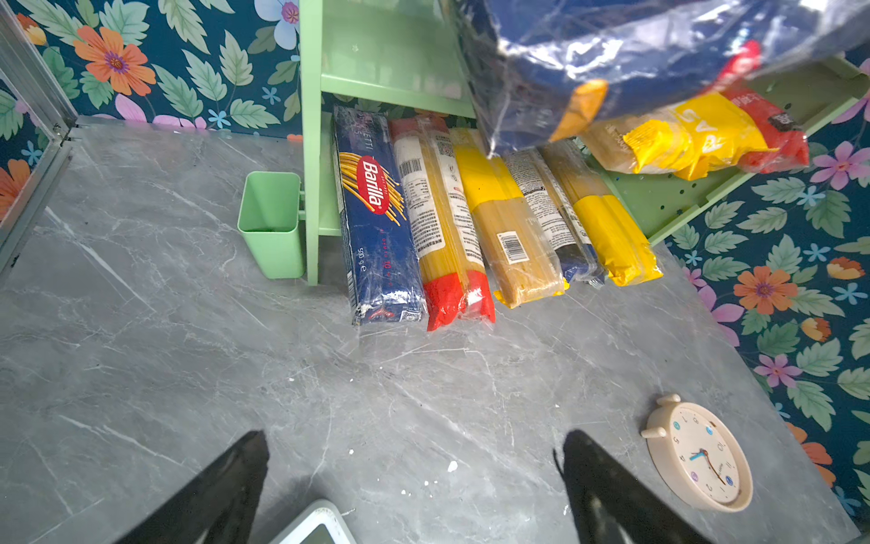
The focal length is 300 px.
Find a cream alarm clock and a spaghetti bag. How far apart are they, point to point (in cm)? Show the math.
Cream alarm clock: pixel (696, 452), depth: about 41.8 cm
Spaghetti bag: pixel (385, 286), depth: about 26.4 cm
Offset across the image: about 46.8 cm
Depth offset = 41.8 - 26.4 = 15.4 cm
Total distance = sqrt(offset across the image^2 + depth offset^2) = sqrt(46.8^2 + 15.4^2) = 49.3 cm
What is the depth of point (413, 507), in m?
0.328
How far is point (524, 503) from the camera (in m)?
0.357
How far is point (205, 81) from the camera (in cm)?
48.4
